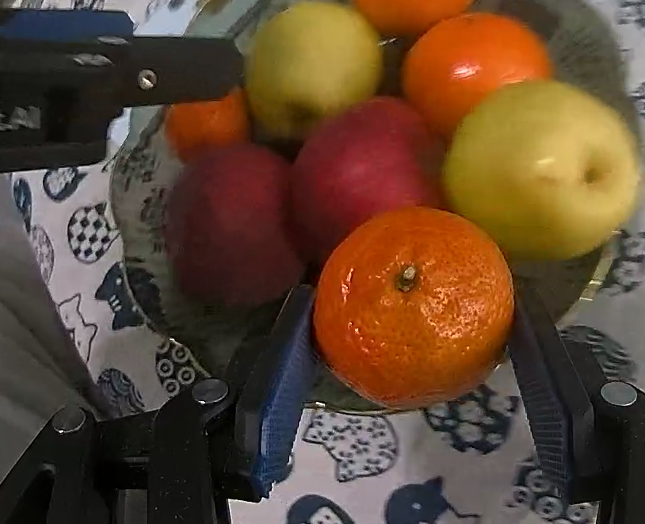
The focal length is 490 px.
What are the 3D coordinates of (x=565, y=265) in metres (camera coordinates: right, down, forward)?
(0.081, 0.003, 0.150)

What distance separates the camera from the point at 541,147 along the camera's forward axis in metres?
0.121

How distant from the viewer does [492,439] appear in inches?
7.08

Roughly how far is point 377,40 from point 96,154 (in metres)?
0.170

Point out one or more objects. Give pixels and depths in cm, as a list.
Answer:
- mandarin (414, 304): 9.5 cm
- bowl (593, 37): 17.1 cm

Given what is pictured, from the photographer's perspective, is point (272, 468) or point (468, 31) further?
point (468, 31)

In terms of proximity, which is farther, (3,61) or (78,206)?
(78,206)

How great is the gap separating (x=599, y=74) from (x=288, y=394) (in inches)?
6.95

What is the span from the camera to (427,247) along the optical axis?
0.327 feet

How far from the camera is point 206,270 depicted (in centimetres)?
18.8

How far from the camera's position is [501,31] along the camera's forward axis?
0.582 feet

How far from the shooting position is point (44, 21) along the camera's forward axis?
14.5cm

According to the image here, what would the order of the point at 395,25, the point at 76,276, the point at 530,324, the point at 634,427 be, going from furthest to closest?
the point at 76,276
the point at 395,25
the point at 530,324
the point at 634,427

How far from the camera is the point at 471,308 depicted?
96 millimetres

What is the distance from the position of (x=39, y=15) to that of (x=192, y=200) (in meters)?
0.096

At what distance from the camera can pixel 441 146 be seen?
6.91 inches

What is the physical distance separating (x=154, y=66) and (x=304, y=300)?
69mm

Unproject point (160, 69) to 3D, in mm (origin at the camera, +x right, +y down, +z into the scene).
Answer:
(-44, -48, 115)
